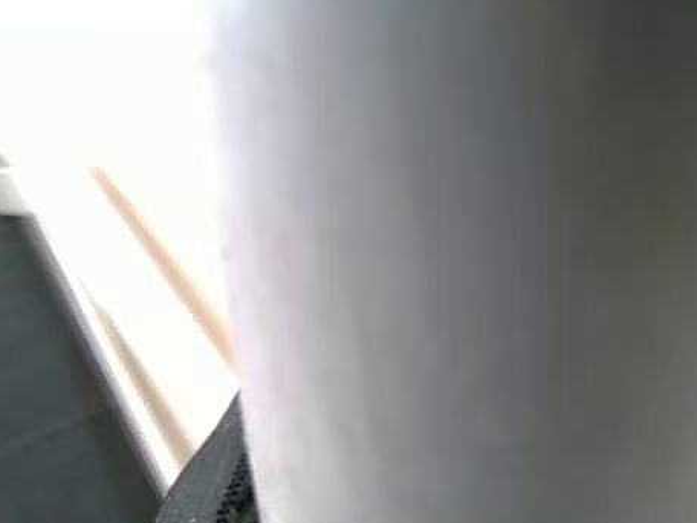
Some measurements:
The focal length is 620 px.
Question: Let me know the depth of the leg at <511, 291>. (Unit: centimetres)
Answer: 4.6 centimetres from the camera.

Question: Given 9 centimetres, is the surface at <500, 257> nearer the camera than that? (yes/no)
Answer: Yes

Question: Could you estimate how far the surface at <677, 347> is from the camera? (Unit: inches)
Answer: Around 1.9 inches.

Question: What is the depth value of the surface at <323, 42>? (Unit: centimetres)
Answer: It's roughly 4.6 centimetres from the lens.

